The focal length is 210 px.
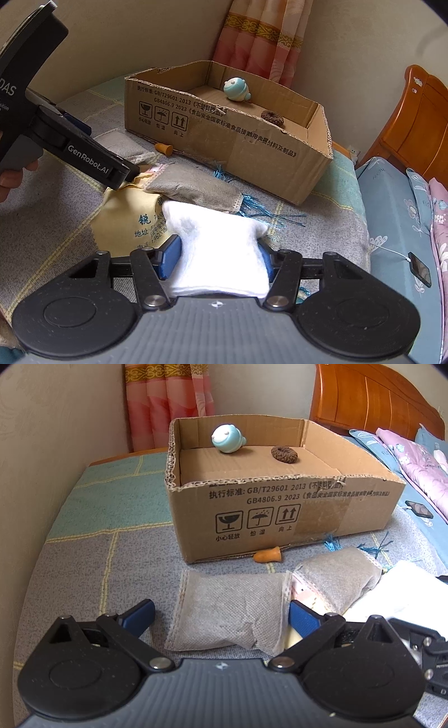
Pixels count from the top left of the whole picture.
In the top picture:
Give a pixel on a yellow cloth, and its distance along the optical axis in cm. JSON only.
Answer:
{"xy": [126, 213], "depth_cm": 14.9}

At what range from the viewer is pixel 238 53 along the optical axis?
2.276 ft

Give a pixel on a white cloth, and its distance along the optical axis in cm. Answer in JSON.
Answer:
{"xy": [219, 246], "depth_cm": 12.8}

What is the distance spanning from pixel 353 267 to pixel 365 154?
1.24 meters

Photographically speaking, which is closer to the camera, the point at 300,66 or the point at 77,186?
the point at 77,186

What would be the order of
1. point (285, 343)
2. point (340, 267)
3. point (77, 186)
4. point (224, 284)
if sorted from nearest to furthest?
point (285, 343)
point (340, 267)
point (224, 284)
point (77, 186)

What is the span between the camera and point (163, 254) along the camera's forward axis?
97 millimetres

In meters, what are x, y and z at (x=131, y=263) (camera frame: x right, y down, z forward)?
(-0.037, 0.030, 0.080)

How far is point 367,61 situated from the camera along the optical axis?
74.1 centimetres

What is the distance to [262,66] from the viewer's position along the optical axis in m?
0.71

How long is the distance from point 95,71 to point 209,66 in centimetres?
24.7

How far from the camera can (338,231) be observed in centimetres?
22.3

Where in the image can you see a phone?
(418, 269)

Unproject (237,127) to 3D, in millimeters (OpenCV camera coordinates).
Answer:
(19, -64, 199)

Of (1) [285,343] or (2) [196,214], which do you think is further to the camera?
(2) [196,214]

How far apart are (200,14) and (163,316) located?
77.8cm

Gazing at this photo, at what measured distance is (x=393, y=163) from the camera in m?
0.82

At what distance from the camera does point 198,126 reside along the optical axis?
21.5cm

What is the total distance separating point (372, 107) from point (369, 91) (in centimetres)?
9.8

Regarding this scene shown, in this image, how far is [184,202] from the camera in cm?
18.7
